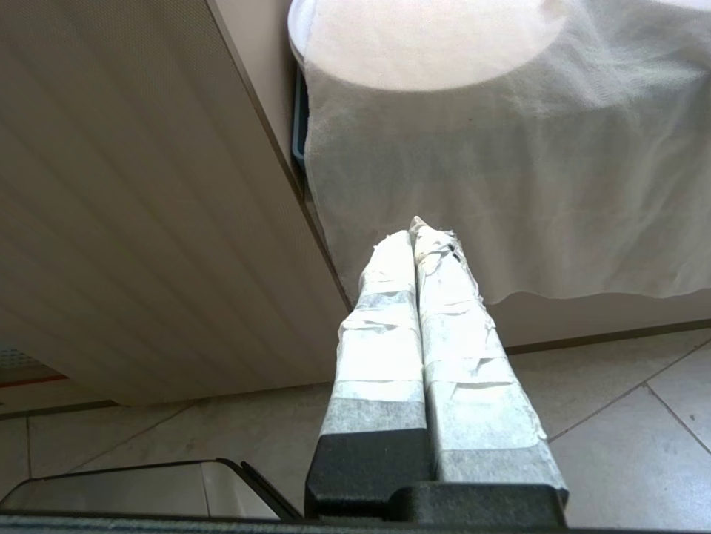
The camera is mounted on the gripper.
Depth reading at the floor seen at (675,429) in centimetres? Number only. 59.8
What's the camera depth reading for the point at (698,358) in centimetres? Number only. 64.1
Can you estimate how far the white cloth seen at (564,162) is from the floor seen at (675,429) in centimetres? Number only. 45.0
If you measured from the camera, how much farther would the point at (219,270) be than the white cloth seen at (564,162) in centimetres? Number only. 8.8
